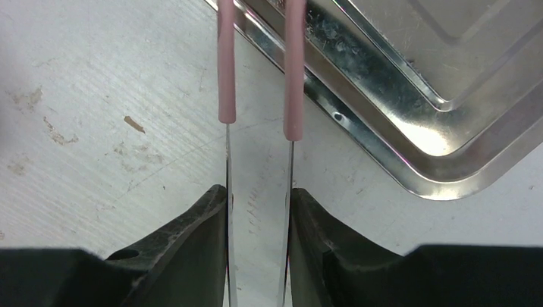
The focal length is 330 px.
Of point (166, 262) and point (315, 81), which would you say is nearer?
point (166, 262)

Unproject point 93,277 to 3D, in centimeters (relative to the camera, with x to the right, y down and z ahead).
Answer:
(-1.8, 1.2, 3.2)

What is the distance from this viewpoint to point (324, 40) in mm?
160

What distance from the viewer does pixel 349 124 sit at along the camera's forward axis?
0.555 feet

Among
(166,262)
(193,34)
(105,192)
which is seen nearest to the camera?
(166,262)

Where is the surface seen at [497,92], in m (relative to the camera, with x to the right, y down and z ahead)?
(0.117, -0.032, 0.171)

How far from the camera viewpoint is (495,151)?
0.17 m

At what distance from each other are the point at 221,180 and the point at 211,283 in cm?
10.2

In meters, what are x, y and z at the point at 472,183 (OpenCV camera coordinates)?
(0.108, 0.016, 0.178)

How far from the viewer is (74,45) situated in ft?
0.51

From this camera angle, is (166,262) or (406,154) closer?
(166,262)

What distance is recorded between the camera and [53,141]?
6.74 inches

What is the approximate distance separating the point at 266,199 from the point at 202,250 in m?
0.11

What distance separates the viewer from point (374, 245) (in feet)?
0.27

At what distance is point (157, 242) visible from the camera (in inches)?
3.19

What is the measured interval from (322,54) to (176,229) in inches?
4.38

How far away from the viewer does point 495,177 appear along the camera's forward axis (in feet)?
0.58

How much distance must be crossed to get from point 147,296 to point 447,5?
0.575ft

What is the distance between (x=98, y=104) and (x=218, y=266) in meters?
0.12

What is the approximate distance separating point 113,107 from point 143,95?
0.02m

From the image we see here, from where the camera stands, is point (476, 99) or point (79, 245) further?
point (79, 245)

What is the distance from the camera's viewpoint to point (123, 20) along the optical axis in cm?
15.3

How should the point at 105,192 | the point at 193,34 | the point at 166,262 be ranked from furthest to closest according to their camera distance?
the point at 105,192 → the point at 193,34 → the point at 166,262
